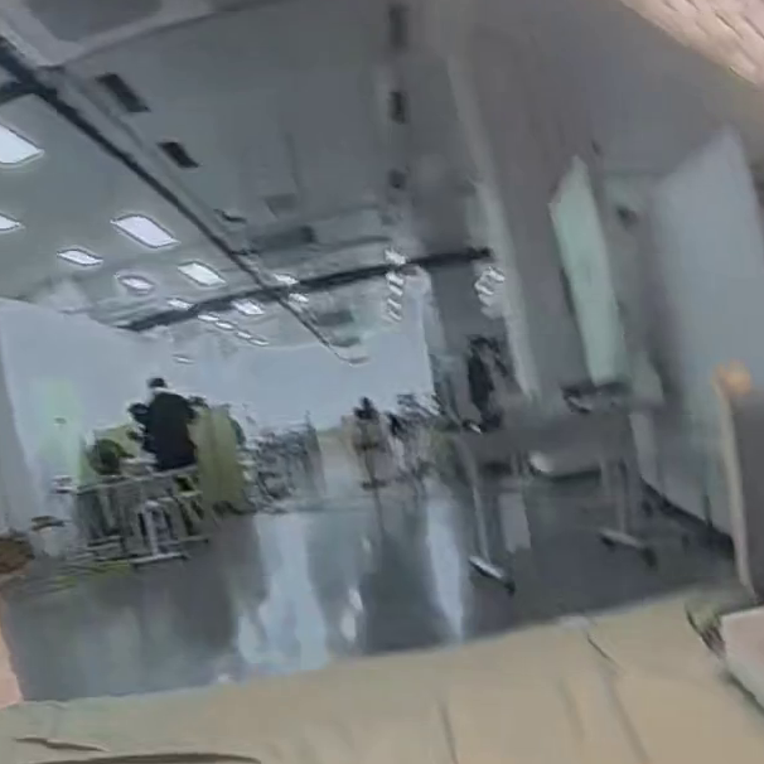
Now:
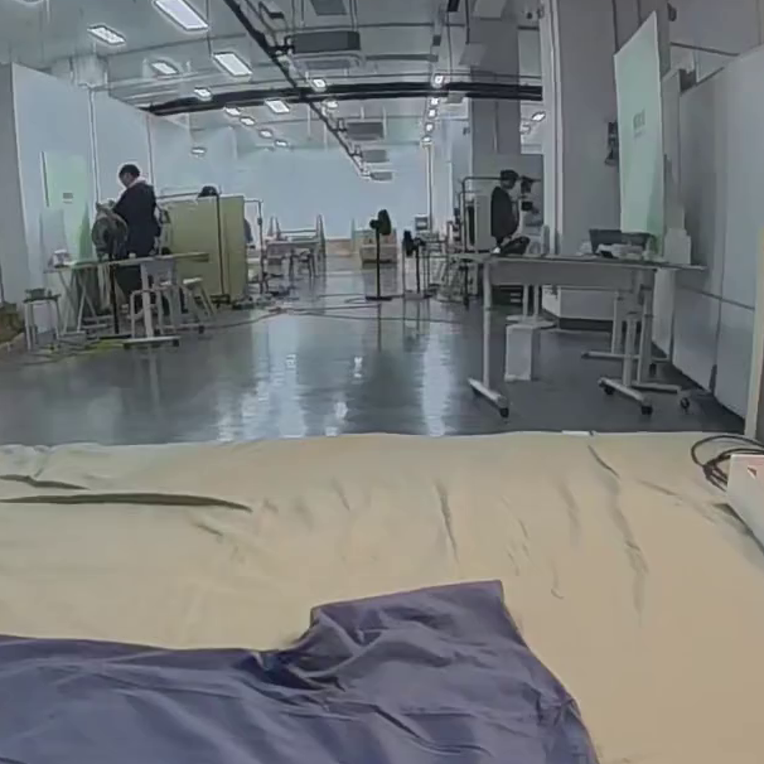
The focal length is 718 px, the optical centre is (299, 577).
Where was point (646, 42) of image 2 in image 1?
[577, 187]
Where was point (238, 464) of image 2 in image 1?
[244, 710]
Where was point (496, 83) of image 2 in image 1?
[449, 252]
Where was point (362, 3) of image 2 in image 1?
[311, 195]
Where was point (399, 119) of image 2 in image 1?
[365, 301]
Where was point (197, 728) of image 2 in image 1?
out of view
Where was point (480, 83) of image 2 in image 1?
[435, 254]
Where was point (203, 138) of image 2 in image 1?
[184, 346]
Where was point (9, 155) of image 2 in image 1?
[0, 385]
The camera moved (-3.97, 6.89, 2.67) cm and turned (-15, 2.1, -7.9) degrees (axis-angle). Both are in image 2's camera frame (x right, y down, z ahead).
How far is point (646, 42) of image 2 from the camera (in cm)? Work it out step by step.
In image 1: (577, 187)
Lens distortion: too large to triangulate
Depth ~ 294.2 cm
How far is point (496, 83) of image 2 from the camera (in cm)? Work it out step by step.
In image 1: (449, 252)
Lens distortion: too large to triangulate
Depth ~ 560.8 cm
